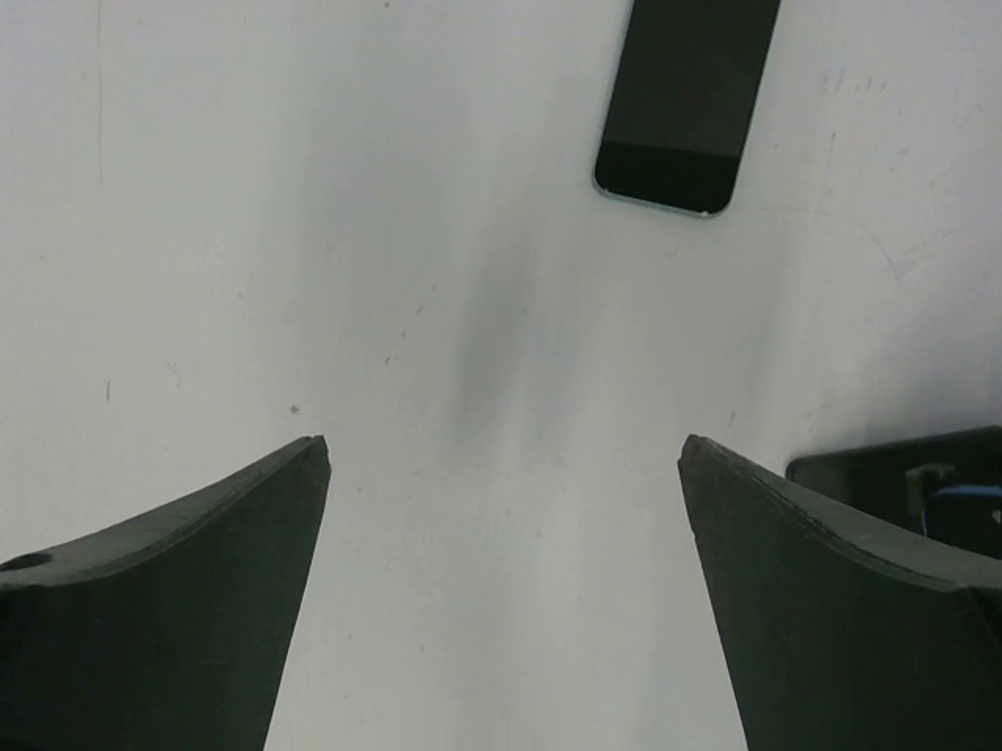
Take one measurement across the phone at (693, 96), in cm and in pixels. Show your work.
Real size ≈ 6.8 cm
Edge pixels: (616, 79), (752, 110)
Apparent size = sqrt((752 - 616)^2 + (110 - 79)^2) = 139 px
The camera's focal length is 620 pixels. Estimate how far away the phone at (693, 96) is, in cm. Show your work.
Distance = focal length * real size / apparent size = 620 * 6.8 / 139 = 30.3 cm
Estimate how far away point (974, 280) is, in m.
0.300
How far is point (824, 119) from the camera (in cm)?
30.2
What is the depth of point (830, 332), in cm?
30.6
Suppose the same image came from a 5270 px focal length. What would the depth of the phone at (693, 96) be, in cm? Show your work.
Distance = focal length * real size / apparent size = 5270 * 6.8 / 139 = 257.8 cm
